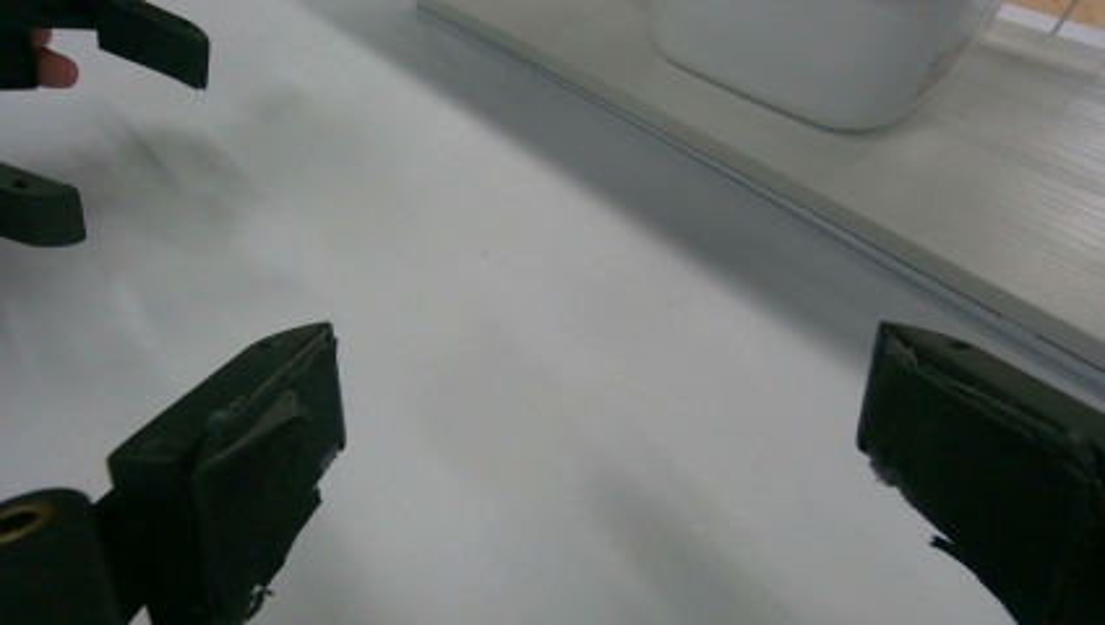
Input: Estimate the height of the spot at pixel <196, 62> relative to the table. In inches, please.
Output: 1.8 in
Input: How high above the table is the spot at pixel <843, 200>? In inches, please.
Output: 0.7 in
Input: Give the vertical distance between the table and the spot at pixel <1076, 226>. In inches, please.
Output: 0.7 in
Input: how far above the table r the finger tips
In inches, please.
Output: 2.7 in
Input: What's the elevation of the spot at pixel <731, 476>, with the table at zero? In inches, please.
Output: 0.0 in
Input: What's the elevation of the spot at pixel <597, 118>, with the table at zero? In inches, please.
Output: 0.0 in
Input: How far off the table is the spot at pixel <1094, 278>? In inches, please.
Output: 0.7 in
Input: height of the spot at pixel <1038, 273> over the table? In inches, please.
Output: 0.7 in
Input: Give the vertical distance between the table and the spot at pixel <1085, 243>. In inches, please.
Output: 0.7 in
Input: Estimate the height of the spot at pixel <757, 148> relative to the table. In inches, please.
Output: 0.7 in
